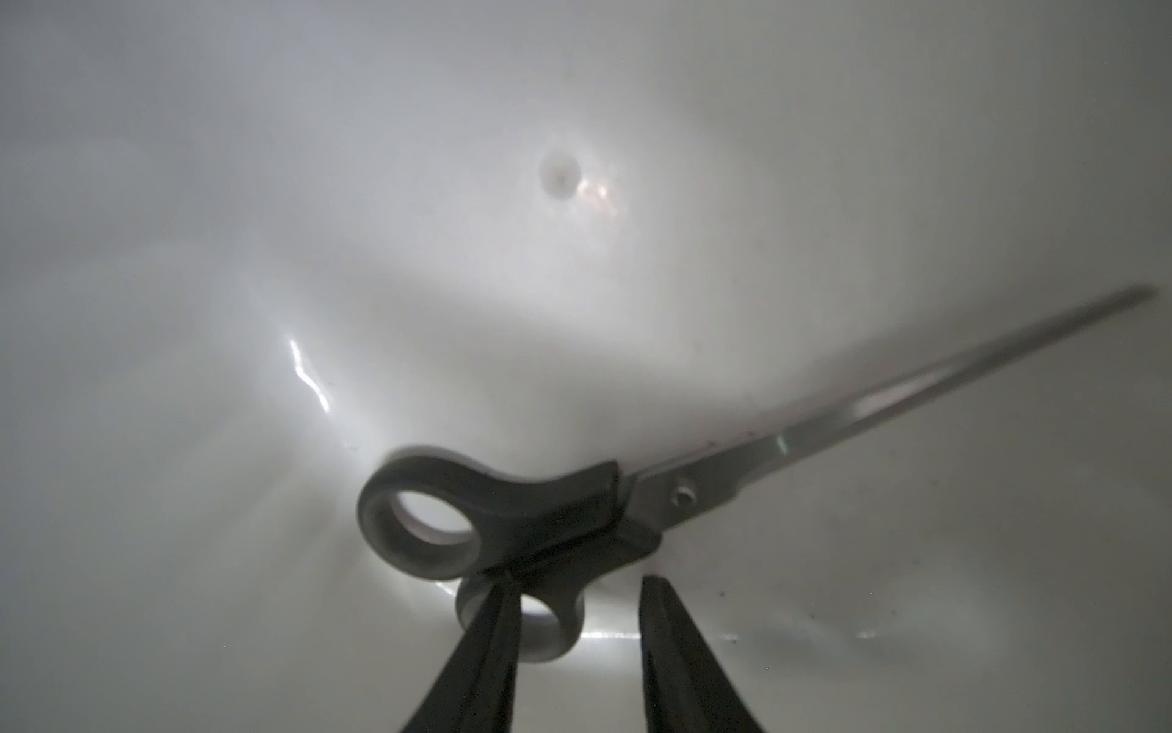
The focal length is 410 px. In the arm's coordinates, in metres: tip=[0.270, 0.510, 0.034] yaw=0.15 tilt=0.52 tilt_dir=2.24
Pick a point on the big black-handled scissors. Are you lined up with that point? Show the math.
Big black-handled scissors: at (555, 532)
Where the gripper would land: (590, 585)
Offset right in the image ~ -0.007 m
Offset up in the image ~ 0.014 m
Image right, in the arm's axes = (cos(yaw), sin(yaw)) = (cos(0.15), sin(0.15)) = (0.989, 0.149)
Image up, in the arm's axes = (-sin(yaw), cos(yaw)) = (-0.149, 0.989)
Move = offset right * image right + offset up * image up = -0.007 * (0.989, 0.149) + 0.014 * (-0.149, 0.989) = (-0.009, 0.013) m
Goal = tip + move = (0.270, 0.510) + (-0.009, 0.013) = (0.261, 0.523) m
Length of the move = sqrt((-0.009)**2 + 0.013**2) = 0.016 m
Lined up (within 0.02 m)? 0.016 < 0.02, so yes
